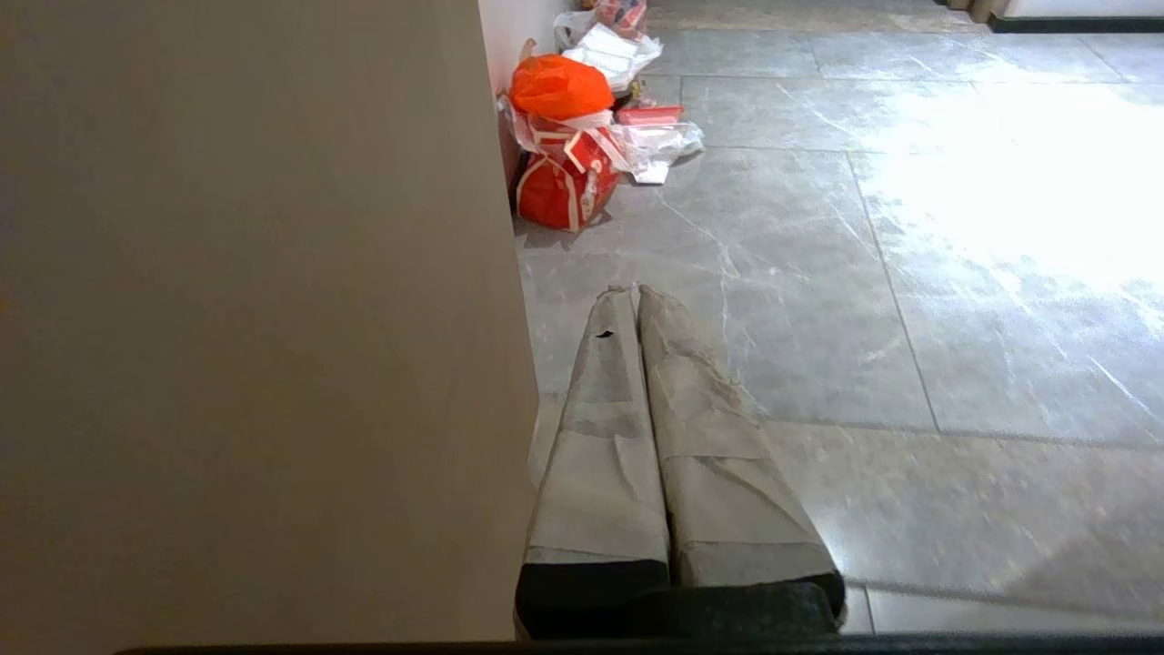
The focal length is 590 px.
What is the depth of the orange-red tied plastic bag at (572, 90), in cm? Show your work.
Physical size ≈ 19.5 cm
Opposite edges: (513, 76), (613, 101)
Size in the image = √((613 - 513)² + (101 - 76)²) = 103 px
Distance from the camera = focal length · physical size / size in the image = 590 · 19.5 / 103 = 111.7 cm
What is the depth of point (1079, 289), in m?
1.084
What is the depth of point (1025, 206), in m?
1.258
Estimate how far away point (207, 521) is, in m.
0.170
